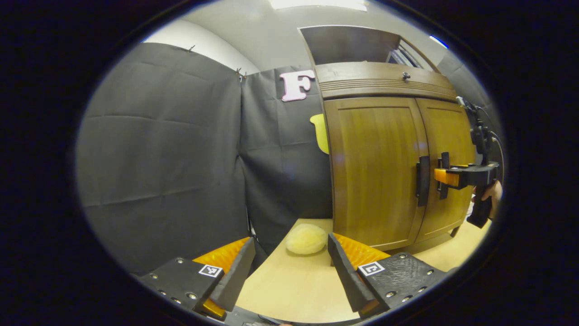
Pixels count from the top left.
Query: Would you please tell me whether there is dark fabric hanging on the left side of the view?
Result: Yes, there is.
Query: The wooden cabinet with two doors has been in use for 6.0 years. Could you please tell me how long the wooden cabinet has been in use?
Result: 6.0 years
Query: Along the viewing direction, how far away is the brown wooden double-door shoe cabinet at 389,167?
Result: 32.2 cm
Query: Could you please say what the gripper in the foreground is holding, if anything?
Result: The gripper in the foreground does not appear to be holding anything.
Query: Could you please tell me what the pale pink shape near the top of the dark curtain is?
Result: A letter F
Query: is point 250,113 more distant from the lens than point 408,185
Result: yep
